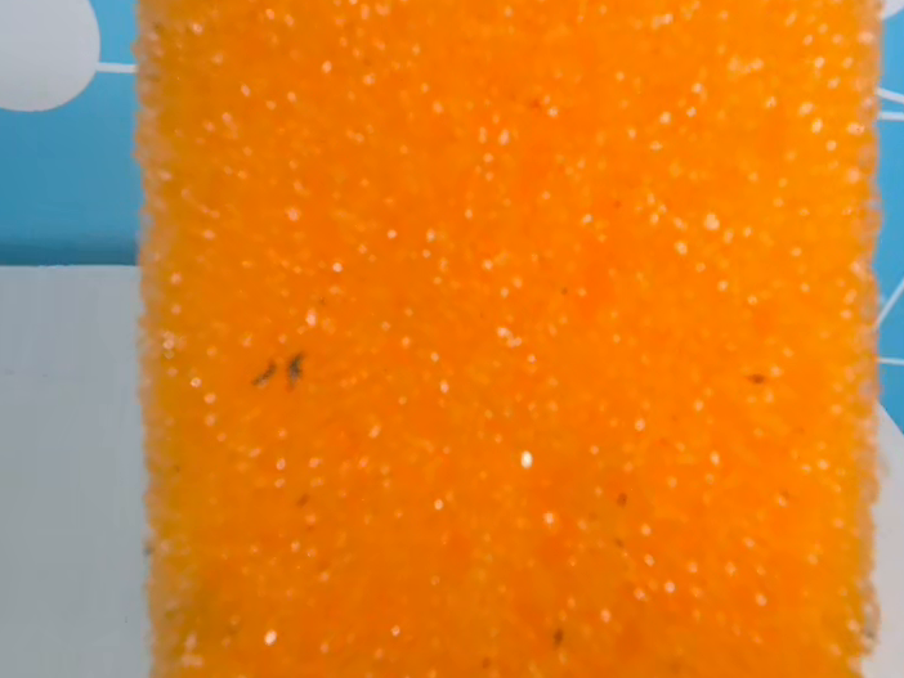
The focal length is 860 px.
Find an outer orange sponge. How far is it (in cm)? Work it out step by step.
Pixel: (513, 377)
Edges: (150, 509), (867, 505)
Span in pixels = sqrt((867 - 150)^2 + (509 - 505)^2) = 717 px
Physical span: about 6.5 cm
Distance from the camera = focal length * physical span / span in pixels = 860 * 6.5 / 717 = 7.8 cm
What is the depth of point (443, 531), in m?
0.078
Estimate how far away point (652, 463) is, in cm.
7.9
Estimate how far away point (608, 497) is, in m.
0.079
